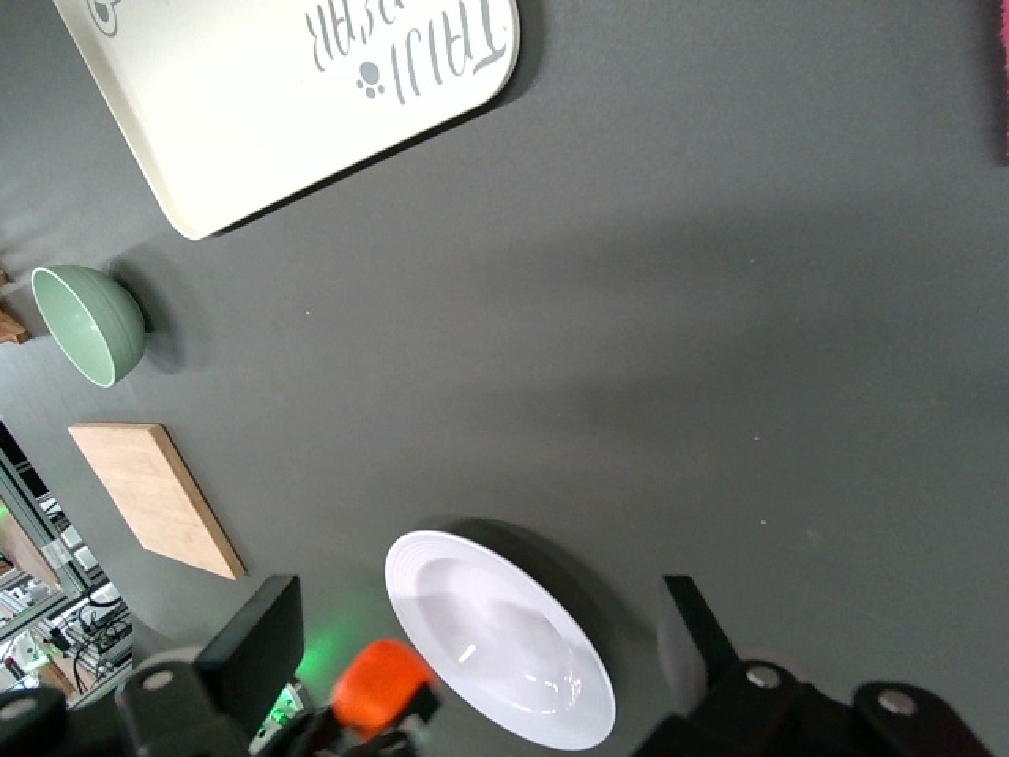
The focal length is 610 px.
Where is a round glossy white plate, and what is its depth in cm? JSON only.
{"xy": [498, 639], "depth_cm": 52.6}
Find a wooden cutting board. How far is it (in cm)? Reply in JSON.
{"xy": [134, 458], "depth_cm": 85.2}
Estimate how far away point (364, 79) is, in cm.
34.0
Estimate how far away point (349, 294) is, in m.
0.438
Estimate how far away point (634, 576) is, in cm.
40.6
